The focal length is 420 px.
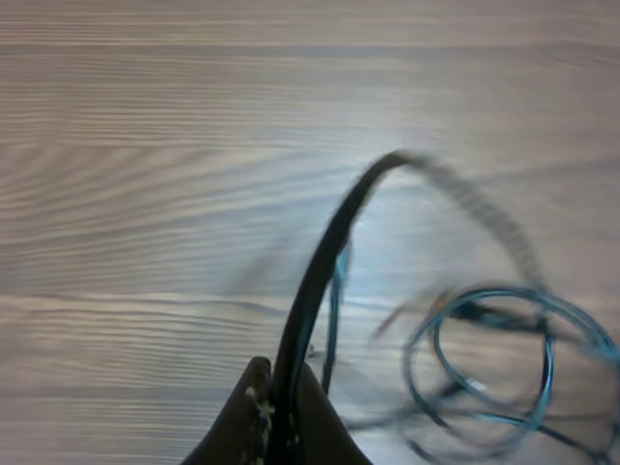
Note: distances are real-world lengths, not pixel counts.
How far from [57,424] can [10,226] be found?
161 mm

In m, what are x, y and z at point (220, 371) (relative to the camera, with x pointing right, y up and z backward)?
(-0.071, -0.109, -0.325)

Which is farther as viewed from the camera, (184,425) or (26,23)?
(26,23)

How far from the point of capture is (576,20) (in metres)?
0.376

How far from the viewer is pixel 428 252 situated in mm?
346

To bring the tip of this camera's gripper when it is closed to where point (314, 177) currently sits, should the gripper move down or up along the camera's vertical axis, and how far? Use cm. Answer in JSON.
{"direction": "up", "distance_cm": 7.9}

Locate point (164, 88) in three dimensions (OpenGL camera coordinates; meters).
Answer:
(-0.122, 0.121, -0.346)

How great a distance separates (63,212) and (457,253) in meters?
0.322

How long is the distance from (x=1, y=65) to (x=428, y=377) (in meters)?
0.438

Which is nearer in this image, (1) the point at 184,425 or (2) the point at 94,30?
(1) the point at 184,425

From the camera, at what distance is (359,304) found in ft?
1.107

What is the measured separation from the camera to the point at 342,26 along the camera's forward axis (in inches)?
14.25

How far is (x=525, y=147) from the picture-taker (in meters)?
0.360

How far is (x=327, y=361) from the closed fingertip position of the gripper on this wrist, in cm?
24.7

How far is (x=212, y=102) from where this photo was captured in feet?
1.140

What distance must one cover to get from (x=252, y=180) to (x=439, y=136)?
0.527ft

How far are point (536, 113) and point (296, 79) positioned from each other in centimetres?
20.6

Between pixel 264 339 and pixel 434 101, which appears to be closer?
pixel 264 339

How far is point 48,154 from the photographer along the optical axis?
334 mm

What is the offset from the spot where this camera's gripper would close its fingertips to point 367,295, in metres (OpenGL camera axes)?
(0.052, -0.016, -0.244)

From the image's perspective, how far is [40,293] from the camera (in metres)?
0.321

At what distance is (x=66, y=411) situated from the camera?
1.029ft

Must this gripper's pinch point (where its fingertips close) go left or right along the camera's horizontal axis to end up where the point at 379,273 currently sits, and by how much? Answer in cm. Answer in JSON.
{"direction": "right", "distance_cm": 6.1}

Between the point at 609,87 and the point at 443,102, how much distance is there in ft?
0.475

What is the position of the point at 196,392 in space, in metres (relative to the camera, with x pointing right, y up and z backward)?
(-0.088, -0.125, -0.322)
